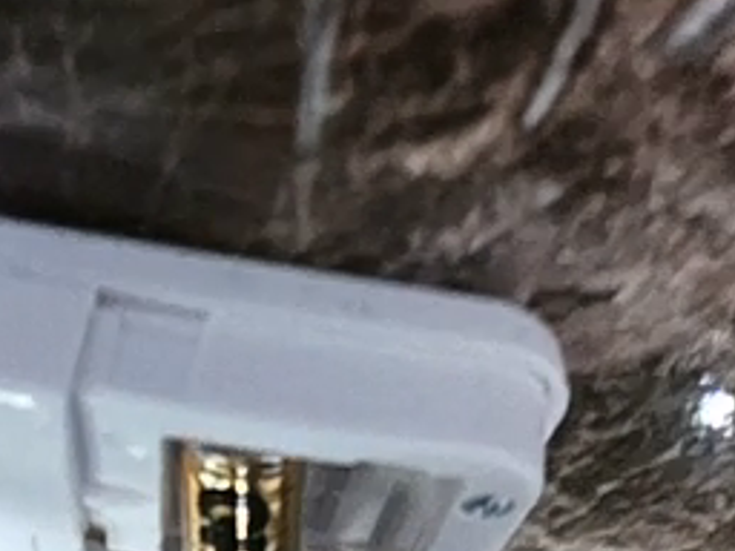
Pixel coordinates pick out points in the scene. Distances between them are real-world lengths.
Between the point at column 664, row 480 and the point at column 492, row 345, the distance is 3.4 cm.
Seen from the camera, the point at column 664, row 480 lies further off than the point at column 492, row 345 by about 2.2 cm.
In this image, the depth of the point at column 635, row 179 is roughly 6.3 cm.
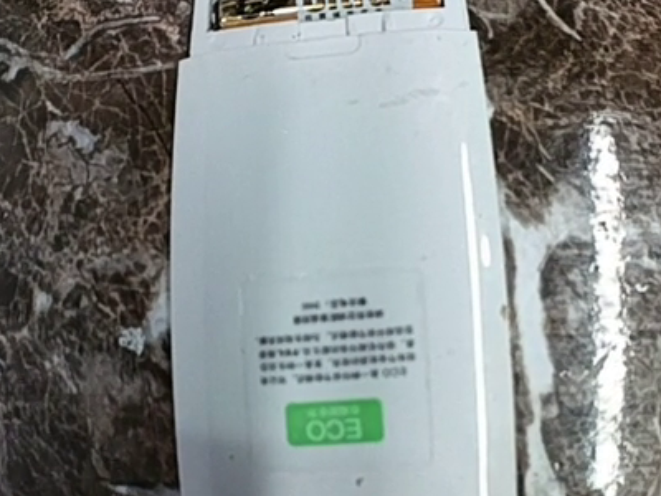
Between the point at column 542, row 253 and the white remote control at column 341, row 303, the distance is 4.1 cm.
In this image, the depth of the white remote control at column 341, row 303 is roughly 8.6 cm.
